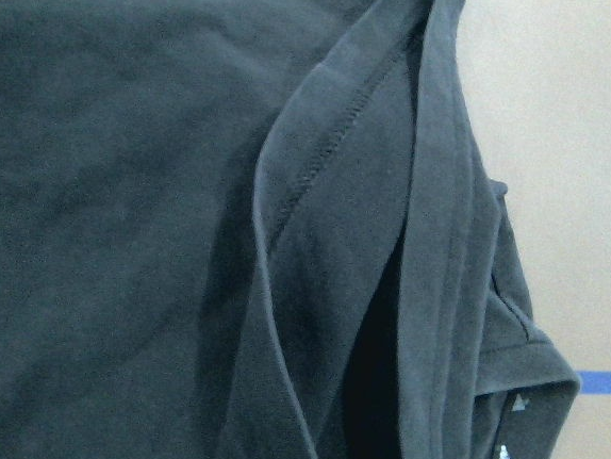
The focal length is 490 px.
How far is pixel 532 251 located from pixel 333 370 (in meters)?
0.110

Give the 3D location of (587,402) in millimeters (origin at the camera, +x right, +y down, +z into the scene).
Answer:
(123, 75, 215)

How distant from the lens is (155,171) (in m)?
0.162

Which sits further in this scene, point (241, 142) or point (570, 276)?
point (570, 276)

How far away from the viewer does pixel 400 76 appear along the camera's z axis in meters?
0.181

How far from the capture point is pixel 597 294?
0.223m

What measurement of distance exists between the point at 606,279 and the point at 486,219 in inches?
3.85

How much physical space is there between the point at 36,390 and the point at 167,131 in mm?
88

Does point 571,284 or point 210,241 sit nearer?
point 210,241

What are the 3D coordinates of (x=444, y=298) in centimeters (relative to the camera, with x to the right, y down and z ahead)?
(4.7, 2.3, 16.5)

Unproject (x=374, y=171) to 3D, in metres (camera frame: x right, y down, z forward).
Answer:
(0.023, -0.020, 0.167)

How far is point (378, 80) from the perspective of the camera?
0.587 ft

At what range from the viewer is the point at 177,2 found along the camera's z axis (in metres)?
0.169

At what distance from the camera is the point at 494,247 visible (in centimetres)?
17.1

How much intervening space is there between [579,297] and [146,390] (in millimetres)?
185

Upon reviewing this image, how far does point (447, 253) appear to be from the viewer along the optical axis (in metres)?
0.165

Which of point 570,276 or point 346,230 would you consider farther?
point 570,276

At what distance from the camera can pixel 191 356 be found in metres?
0.160

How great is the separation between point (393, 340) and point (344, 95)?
86 mm

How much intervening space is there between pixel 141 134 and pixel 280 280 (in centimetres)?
6.6

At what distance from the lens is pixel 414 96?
7.00 inches
